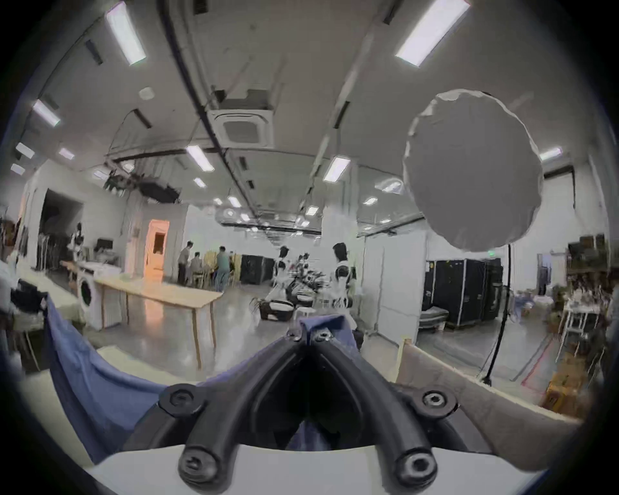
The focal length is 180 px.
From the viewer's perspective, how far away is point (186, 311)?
3.227m

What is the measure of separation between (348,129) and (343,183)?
6.482 feet

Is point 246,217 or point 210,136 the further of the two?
point 246,217

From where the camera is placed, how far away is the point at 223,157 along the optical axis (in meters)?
3.867

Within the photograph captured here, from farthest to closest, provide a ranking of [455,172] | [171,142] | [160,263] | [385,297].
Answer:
[160,263], [171,142], [385,297], [455,172]

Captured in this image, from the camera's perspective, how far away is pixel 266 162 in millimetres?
6674

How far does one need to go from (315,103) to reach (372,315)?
4961 mm

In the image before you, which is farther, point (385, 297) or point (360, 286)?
point (360, 286)

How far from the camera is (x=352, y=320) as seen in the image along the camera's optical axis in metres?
2.330

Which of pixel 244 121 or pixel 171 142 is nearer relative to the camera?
pixel 244 121

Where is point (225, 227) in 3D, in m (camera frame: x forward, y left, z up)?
(7.811, 3.863, 0.917)

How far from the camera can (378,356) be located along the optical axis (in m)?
2.110

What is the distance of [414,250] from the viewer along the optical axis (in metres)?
2.350

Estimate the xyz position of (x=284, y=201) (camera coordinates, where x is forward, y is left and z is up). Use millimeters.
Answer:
(8456, 1193, 2172)

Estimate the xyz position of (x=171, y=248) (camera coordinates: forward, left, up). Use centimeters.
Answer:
(565.1, 519.6, -5.0)

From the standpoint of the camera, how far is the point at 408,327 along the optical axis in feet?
7.217

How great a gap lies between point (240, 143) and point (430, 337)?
4.928 metres

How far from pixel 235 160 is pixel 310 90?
4498mm

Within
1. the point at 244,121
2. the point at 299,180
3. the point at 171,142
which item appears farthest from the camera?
the point at 299,180

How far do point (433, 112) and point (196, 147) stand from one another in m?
4.164

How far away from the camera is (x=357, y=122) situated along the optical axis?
4.164m

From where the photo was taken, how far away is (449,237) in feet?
2.803

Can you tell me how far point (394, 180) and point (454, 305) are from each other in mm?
5792
